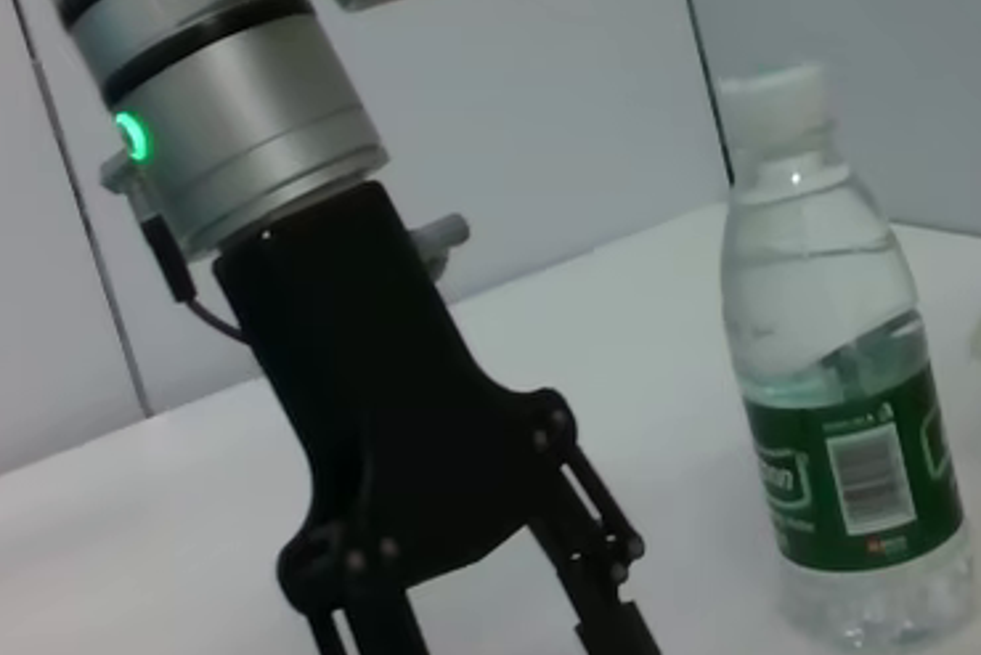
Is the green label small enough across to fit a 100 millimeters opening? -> Yes
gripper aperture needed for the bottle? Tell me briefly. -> The bottle is roughly 59 millimeters across.
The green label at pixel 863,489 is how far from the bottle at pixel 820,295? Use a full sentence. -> Taking depth into account, the bottle at pixel 820,295 and the green label at pixel 863,489 are 59 millimeters apart.
